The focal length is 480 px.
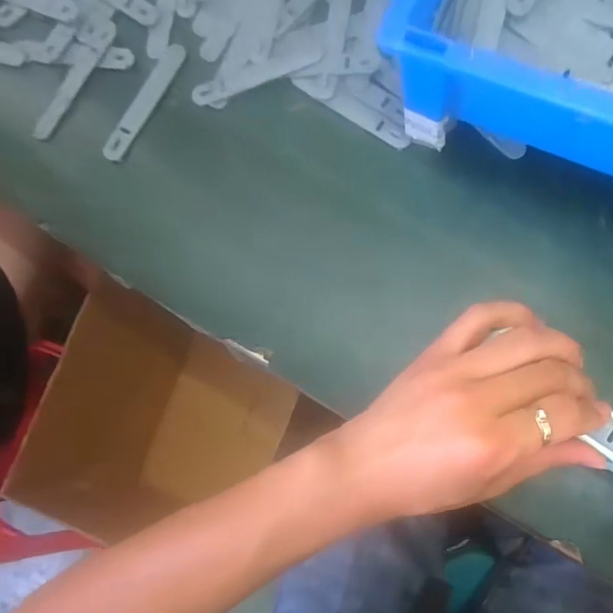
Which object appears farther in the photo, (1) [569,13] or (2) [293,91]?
(2) [293,91]

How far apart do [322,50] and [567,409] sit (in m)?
0.292

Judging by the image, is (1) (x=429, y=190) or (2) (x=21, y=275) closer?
(1) (x=429, y=190)

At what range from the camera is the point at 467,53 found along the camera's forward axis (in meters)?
0.255

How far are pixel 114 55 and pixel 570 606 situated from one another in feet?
1.945

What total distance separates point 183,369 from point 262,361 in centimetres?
47.8

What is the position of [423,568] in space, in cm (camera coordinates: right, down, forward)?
(12.0, 27.2, 45.0)

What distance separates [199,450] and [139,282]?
1.474 feet

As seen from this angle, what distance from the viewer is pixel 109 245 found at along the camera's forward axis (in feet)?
1.201

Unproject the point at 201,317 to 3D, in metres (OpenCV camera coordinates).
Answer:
(-0.065, 0.012, 0.341)

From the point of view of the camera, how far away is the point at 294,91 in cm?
36.7

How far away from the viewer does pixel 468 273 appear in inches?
11.89

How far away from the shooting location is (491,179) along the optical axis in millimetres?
322

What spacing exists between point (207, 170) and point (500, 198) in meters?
0.200

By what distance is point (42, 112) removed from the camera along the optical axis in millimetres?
401

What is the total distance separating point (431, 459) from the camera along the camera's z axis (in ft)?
0.712

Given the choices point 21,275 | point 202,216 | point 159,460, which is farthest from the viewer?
point 159,460

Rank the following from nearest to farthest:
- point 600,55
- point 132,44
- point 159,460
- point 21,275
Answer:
point 600,55 < point 132,44 < point 21,275 < point 159,460

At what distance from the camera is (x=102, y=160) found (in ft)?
1.259

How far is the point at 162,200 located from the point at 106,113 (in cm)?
7.7

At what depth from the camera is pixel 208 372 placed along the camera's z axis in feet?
2.506

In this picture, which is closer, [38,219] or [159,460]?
[38,219]

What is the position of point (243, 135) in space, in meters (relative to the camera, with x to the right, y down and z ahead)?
(-0.037, -0.111, 0.370)
